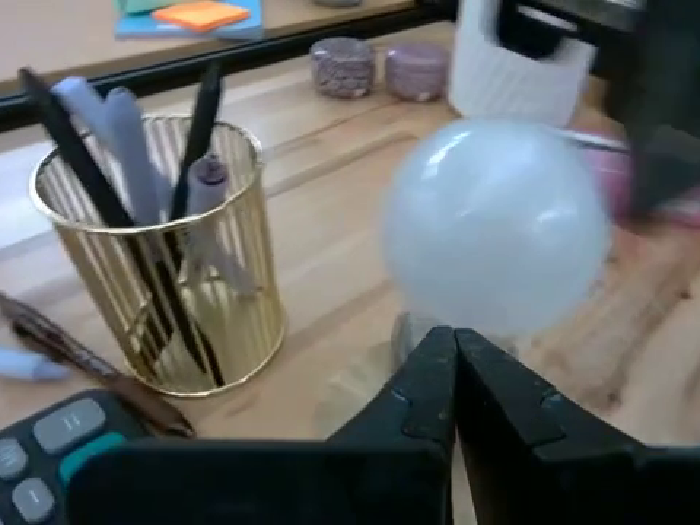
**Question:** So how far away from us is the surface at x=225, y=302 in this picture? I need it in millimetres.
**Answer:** 196 mm or so.

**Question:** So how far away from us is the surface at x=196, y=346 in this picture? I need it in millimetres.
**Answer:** 205 mm or so.

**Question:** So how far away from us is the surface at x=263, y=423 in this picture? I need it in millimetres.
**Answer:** 216 mm or so.

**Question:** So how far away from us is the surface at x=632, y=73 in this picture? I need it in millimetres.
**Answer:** 145 mm or so.

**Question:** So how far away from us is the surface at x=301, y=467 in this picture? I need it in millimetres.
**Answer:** 34 mm or so.

